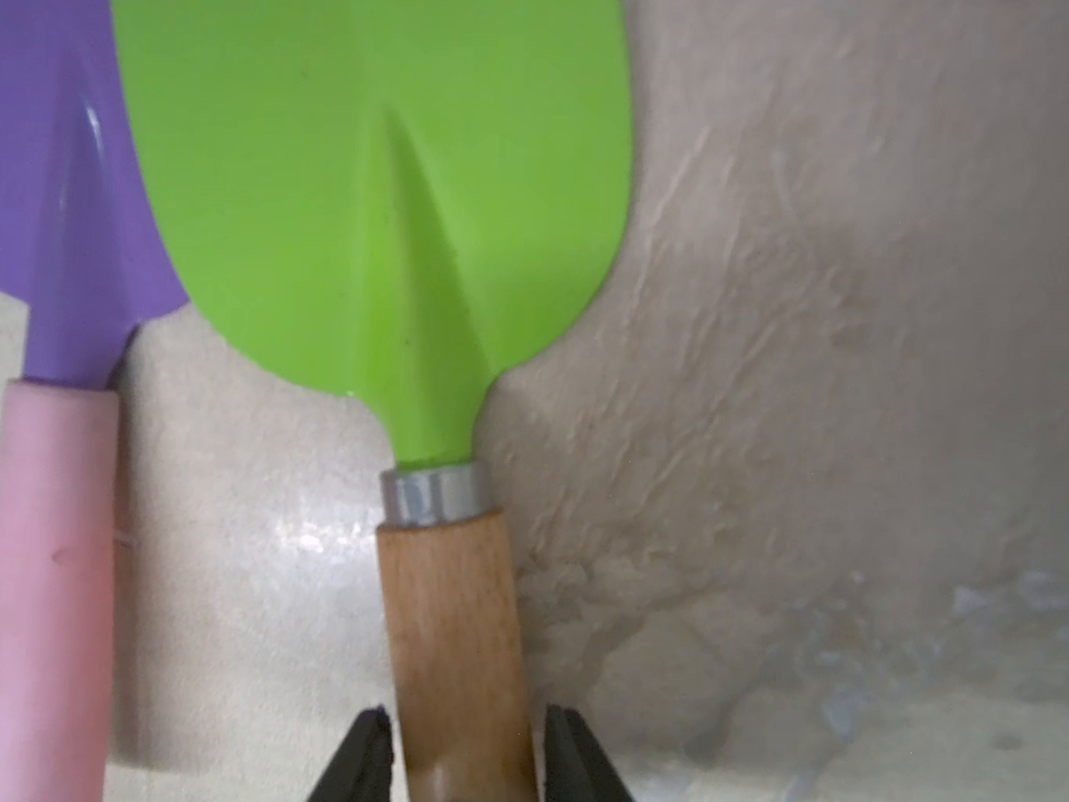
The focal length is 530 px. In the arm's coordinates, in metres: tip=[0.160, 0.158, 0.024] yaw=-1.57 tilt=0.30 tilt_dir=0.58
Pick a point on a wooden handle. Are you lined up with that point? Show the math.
Wooden handle: at (456, 654)
Where the gripper would land: (467, 745)
Gap right in the picture ≈ 0.000 m
Gap up in the picture ≈ 0.024 m
Picture right, in the arm's axes = (cos(yaw), sin(yaw)) = (cos(-1.57), sin(-1.57)) = (0.001, -1.000)
Picture up, in the arm's axes = (-sin(yaw), cos(yaw)) = (1.000, 0.001)
Move = gap right · picture right + gap up · picture up = 0.000 · (0.001, -1.000) + 0.024 · (1.000, 0.001) = (0.024, 0.000) m
Target = tip + move = (0.160, 0.158) + (0.024, 0.000) = (0.184, 0.158) m
Distance to move = √(0.024² + 0.000²) = 0.024 m
Lined up (within 0.02 m)? 0.024 ≥ 0.02, so no
